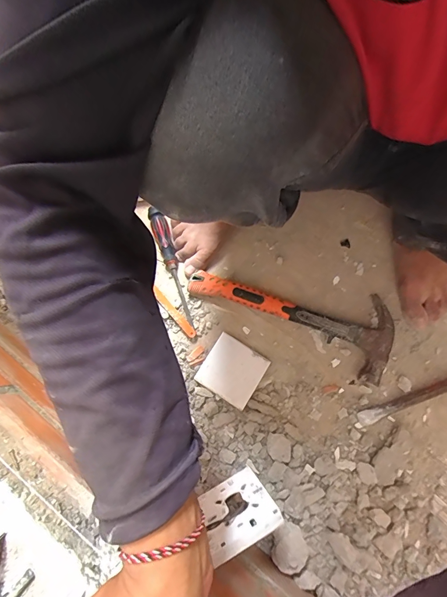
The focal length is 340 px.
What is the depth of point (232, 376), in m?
0.50
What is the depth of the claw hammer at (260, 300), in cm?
51.6
